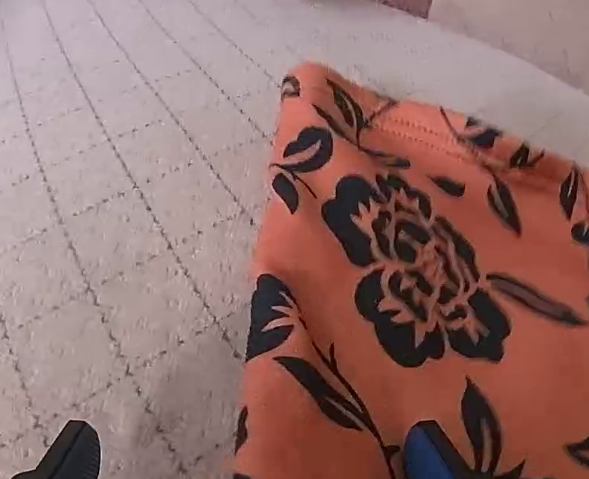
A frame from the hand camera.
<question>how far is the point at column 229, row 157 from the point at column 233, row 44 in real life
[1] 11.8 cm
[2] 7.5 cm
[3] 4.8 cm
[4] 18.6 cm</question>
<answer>[1] 11.8 cm</answer>
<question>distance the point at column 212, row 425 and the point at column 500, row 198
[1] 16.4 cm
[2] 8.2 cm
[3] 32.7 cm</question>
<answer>[1] 16.4 cm</answer>
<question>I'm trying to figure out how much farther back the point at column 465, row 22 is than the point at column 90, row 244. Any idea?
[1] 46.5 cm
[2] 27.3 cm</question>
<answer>[2] 27.3 cm</answer>
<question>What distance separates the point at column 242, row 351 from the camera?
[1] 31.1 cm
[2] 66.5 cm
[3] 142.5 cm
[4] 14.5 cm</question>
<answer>[4] 14.5 cm</answer>
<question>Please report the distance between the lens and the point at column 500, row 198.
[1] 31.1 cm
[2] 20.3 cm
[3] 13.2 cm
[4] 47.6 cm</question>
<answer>[2] 20.3 cm</answer>
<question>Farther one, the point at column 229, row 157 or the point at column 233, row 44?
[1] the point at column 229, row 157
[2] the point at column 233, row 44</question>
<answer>[2] the point at column 233, row 44</answer>
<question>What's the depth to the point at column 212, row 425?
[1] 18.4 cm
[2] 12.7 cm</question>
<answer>[2] 12.7 cm</answer>
